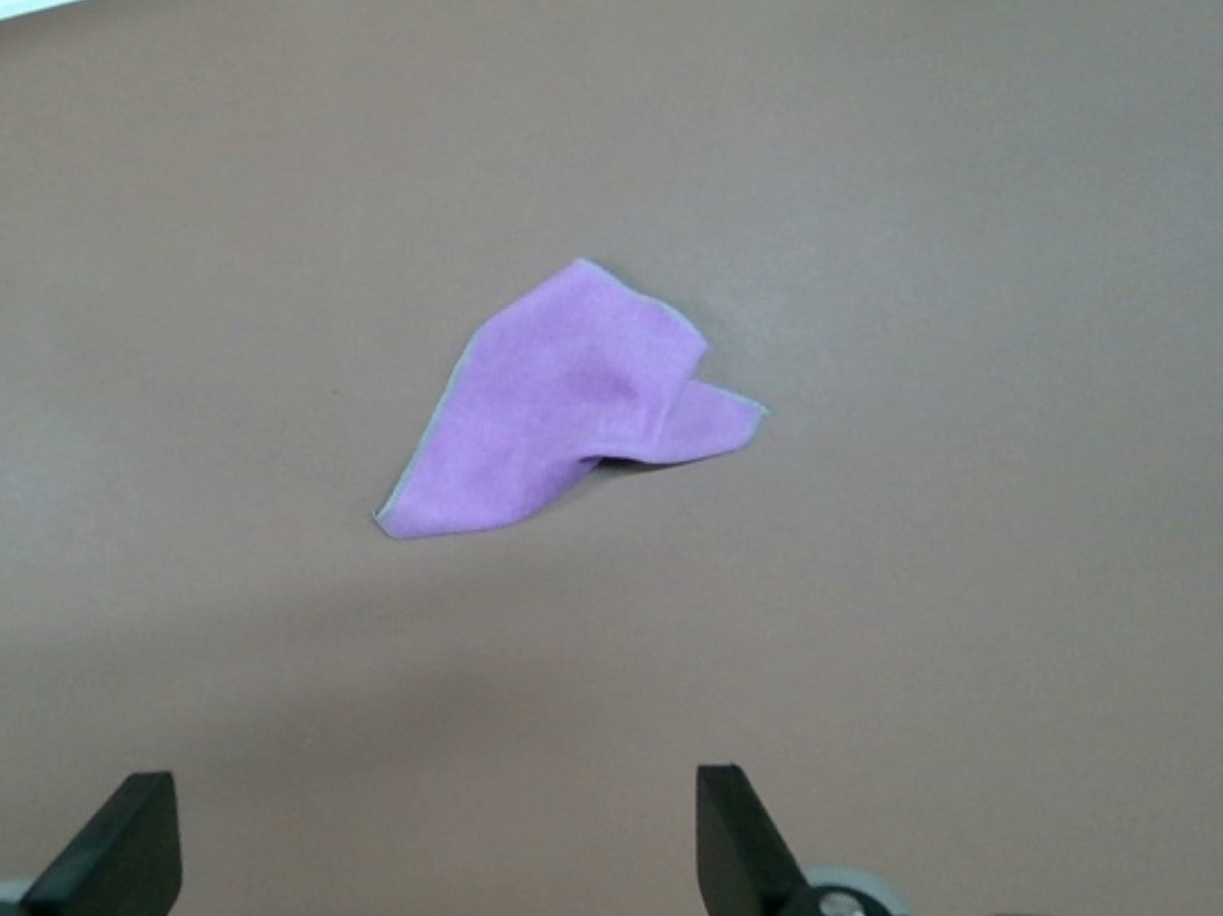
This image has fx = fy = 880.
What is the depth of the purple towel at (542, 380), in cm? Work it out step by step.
True size ~ 13.2 cm
Edges: (516, 300), (576, 484)
Size in the image = sqrt((576 - 516)**2 + (484 - 300)**2) = 194 px
Distance = focal length * true size / size in the image = 880 * 13.2 / 194 = 59.9 cm
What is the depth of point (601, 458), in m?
0.602
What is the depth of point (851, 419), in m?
0.591
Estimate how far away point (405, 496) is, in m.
0.610
